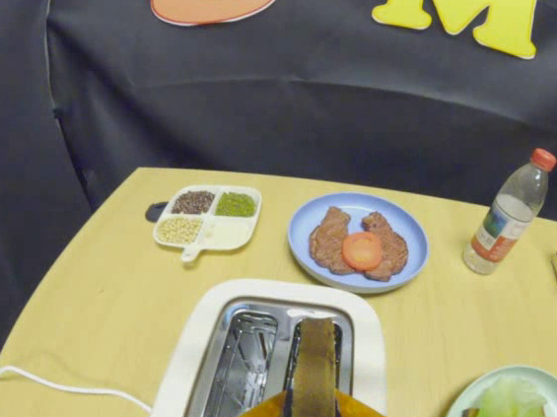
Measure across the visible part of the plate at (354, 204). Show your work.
Actual size ≈ 20.3 cm
Opposite edges: (289, 243), (427, 243)
Apparent size = 427 - 289 = 138 px
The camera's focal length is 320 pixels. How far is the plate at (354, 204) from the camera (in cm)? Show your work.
Distance from the camera = focal length × actual size / apparent size = 320 × 20.3 / 138 = 47.1 cm
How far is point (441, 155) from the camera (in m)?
0.632
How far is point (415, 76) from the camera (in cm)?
50.9
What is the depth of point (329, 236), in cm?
44.0
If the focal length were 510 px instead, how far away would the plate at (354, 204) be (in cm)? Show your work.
Distance from the camera = focal length × actual size / apparent size = 510 × 20.3 / 138 = 75.0 cm
